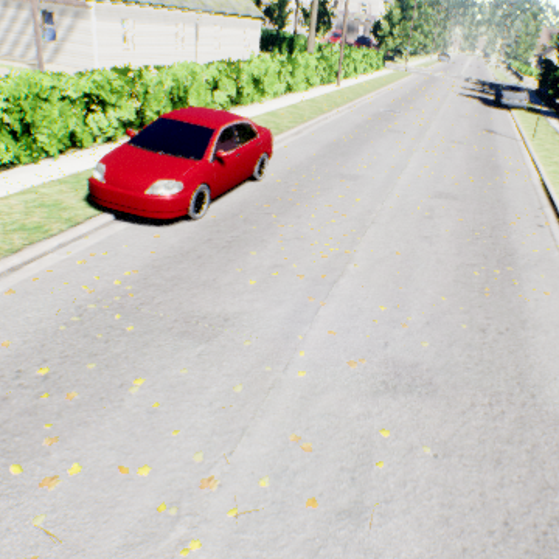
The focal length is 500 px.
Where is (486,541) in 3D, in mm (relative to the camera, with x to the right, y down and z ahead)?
(1767, 2203, 4157)

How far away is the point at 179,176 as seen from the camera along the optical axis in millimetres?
9302

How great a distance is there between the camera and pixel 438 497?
179 inches

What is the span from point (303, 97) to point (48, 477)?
77.8ft

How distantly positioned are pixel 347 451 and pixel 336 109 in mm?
20542

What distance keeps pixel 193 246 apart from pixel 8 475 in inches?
189

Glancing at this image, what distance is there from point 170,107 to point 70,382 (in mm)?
11939

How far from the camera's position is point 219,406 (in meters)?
5.53

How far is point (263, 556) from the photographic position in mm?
4093

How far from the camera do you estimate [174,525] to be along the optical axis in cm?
434

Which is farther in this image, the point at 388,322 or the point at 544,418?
the point at 388,322

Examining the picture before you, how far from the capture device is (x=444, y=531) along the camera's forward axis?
4235 millimetres

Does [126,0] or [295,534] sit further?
[126,0]

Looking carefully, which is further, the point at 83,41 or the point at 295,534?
the point at 83,41

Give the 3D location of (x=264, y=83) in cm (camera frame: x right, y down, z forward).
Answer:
(-59, -909, 2265)

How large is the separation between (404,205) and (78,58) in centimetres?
2173

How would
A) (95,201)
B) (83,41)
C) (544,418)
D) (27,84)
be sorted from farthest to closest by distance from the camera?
(83,41), (27,84), (95,201), (544,418)

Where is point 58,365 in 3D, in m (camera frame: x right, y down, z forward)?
(-2.36, 0.91, 6.06)

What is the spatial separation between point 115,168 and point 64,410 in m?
5.18

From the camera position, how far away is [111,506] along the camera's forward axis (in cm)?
450

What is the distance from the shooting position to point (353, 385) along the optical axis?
5.86 meters

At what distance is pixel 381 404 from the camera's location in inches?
220

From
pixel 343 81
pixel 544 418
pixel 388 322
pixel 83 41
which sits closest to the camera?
pixel 544 418
